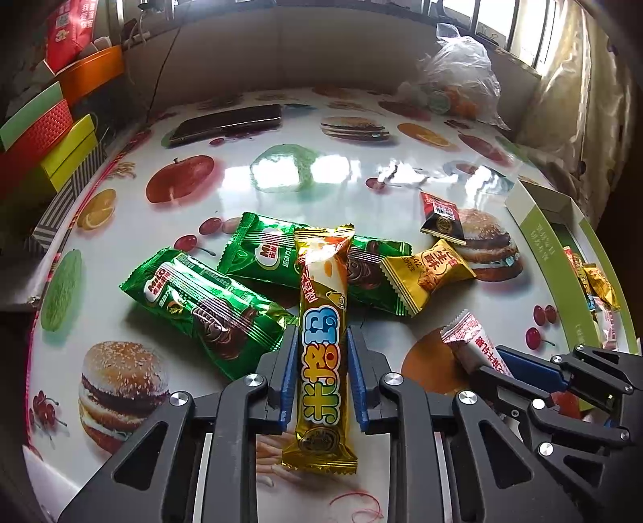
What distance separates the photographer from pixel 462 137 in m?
0.319

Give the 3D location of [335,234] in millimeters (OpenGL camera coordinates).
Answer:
(9, 21, -142)

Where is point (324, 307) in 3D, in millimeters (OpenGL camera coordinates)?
(2, -18, -116)

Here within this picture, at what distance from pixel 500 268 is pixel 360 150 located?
0.191 metres

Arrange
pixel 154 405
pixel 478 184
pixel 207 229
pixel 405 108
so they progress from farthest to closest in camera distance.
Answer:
pixel 405 108
pixel 478 184
pixel 207 229
pixel 154 405

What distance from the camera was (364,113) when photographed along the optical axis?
33.0 centimetres

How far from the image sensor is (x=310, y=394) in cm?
9.8

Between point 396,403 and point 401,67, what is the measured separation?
614 millimetres

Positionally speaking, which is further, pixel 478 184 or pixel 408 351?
pixel 478 184

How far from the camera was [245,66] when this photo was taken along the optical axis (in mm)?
364

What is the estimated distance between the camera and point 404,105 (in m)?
0.377

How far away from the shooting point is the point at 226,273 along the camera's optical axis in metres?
0.154

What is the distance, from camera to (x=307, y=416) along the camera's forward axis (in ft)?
0.309

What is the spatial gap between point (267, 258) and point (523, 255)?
0.234m

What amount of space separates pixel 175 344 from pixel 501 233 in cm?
29.1

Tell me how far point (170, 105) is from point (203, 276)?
49.5cm

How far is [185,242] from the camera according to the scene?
0.175m

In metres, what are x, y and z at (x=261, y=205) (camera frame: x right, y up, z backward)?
(-0.049, 0.054, -0.198)

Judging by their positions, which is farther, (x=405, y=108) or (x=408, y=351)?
(x=405, y=108)

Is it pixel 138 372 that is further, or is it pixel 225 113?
pixel 225 113

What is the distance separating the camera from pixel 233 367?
11.6 cm

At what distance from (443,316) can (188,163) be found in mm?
293

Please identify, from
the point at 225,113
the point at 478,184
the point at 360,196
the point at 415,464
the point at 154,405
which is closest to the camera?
the point at 415,464
